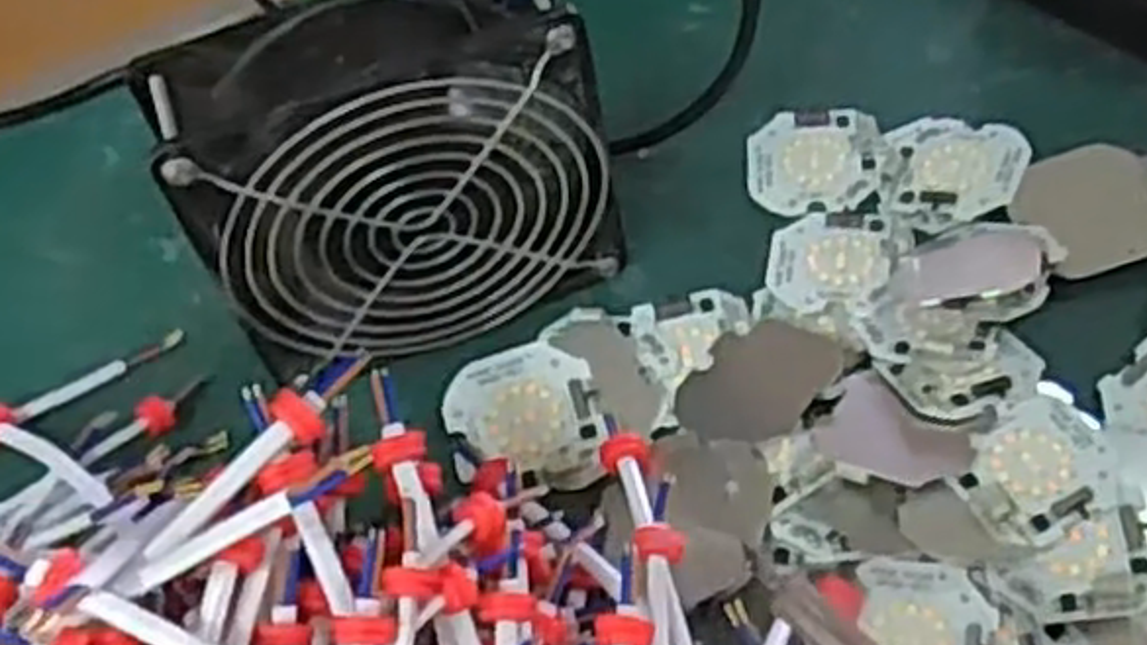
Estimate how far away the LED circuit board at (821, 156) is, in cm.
48.6
